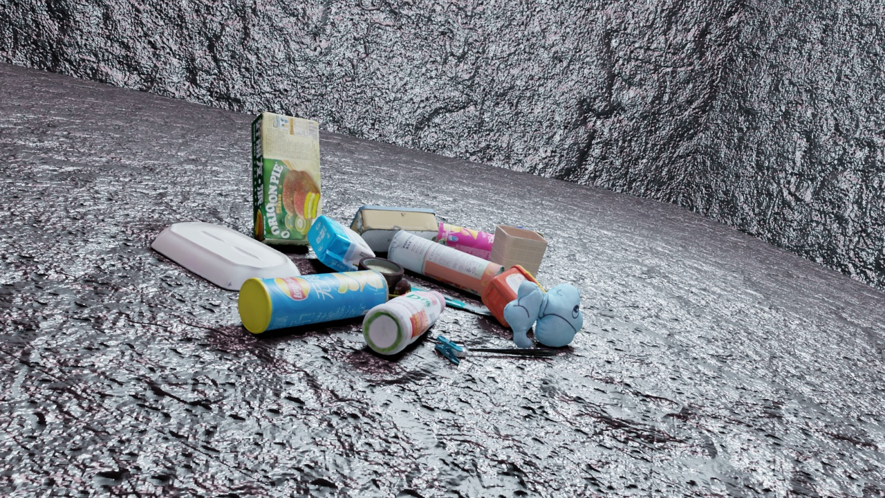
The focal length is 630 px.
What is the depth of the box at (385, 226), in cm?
128.6
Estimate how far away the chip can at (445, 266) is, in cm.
119.7
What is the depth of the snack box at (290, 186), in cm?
118.6
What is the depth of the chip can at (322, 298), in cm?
88.5
